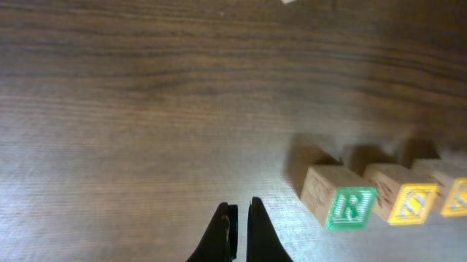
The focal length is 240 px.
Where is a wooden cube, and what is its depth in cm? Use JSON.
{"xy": [338, 196], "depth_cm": 14.1}
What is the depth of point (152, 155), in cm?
13.7
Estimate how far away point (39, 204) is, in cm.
13.1
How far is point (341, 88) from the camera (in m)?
0.153
